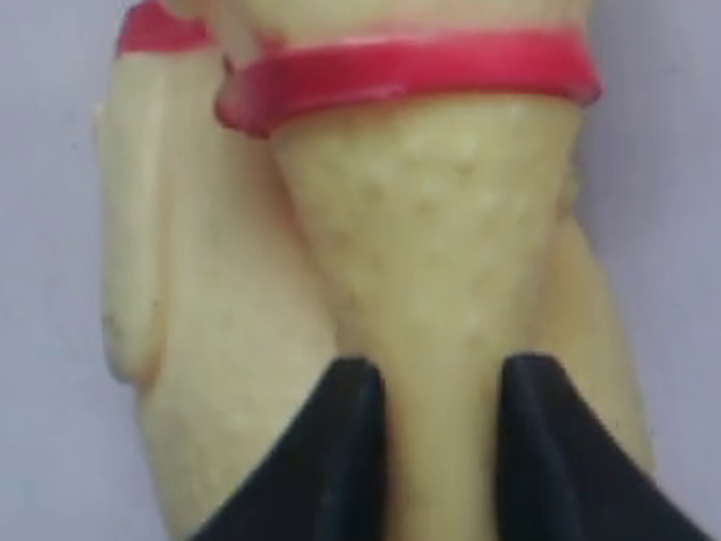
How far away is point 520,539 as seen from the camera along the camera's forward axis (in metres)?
0.101

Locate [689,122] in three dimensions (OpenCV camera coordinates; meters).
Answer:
(0.071, -0.032, 0.223)

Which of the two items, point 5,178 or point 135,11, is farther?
point 5,178

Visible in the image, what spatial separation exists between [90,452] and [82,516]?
13 mm

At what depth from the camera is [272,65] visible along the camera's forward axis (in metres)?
0.113

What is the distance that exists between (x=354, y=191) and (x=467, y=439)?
2.8cm

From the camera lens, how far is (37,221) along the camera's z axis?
21.4 cm

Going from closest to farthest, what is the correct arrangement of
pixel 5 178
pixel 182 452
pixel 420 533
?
pixel 420 533 → pixel 182 452 → pixel 5 178

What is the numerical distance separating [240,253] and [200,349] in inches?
0.62

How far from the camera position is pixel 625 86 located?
8.70 inches

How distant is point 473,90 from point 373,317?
26 mm

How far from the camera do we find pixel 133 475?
221 mm

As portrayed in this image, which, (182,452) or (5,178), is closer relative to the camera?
(182,452)

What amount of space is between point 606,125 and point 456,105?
0.123 m

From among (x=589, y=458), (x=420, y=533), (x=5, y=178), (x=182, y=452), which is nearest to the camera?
(x=589, y=458)

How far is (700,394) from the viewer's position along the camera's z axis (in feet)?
0.752

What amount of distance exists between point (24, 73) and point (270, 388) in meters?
0.095

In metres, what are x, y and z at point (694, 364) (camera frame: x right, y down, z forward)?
(0.073, 0.021, 0.229)

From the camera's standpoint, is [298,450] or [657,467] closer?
[298,450]

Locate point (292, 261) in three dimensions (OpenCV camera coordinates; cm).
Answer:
(-1.0, -0.1, 15.6)

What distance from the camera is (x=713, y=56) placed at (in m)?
0.221

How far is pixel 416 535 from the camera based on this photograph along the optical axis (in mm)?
114

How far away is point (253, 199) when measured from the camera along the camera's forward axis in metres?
0.160
